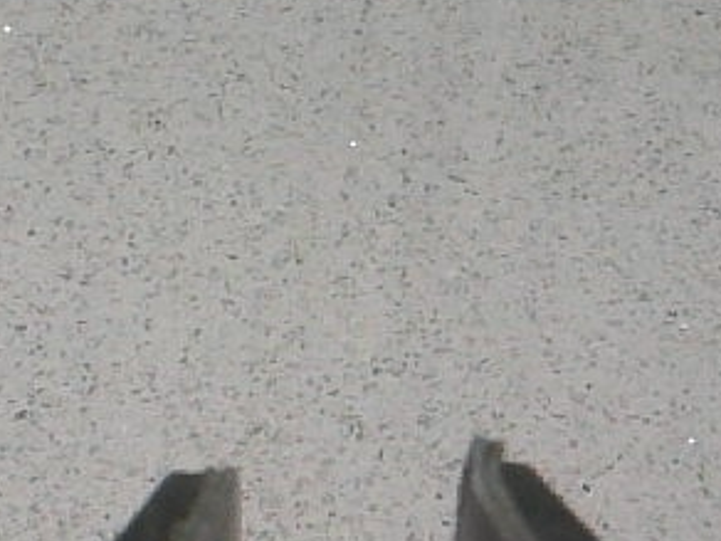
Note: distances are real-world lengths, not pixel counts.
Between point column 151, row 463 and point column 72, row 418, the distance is 1.1 in.
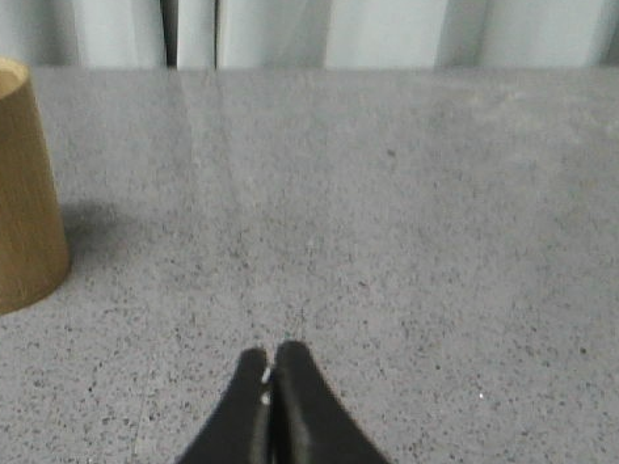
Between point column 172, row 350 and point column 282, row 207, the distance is 6.1 in.
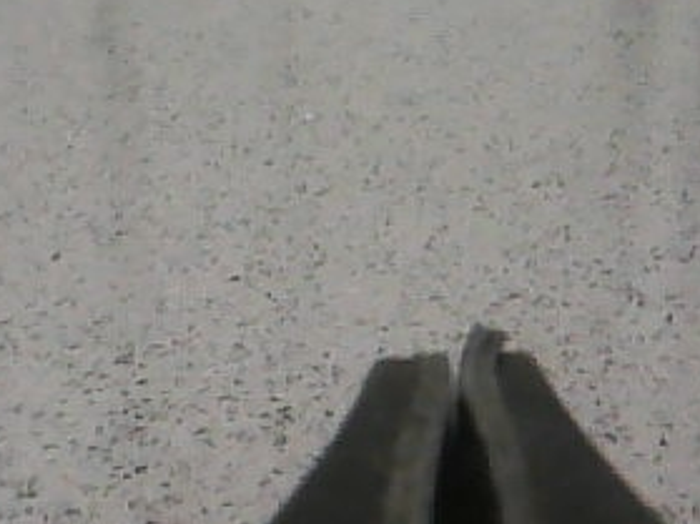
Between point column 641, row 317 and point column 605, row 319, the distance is 0.3 in.
